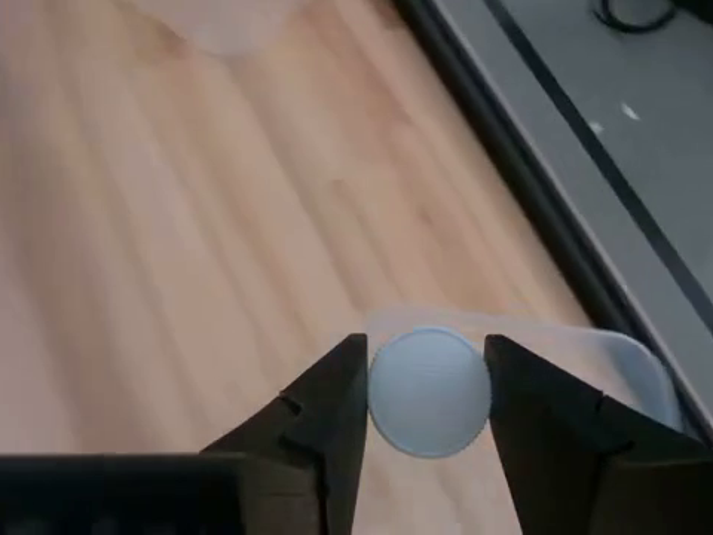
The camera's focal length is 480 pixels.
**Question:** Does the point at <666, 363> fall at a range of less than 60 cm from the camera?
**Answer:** Yes

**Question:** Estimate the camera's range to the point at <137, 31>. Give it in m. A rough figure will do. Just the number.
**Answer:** 0.31

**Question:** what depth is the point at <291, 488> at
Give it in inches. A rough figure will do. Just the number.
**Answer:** 2

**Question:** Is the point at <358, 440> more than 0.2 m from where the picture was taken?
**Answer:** No

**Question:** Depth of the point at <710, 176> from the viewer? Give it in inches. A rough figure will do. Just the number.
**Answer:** 56

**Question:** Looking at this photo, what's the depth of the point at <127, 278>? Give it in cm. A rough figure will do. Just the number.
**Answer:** 25

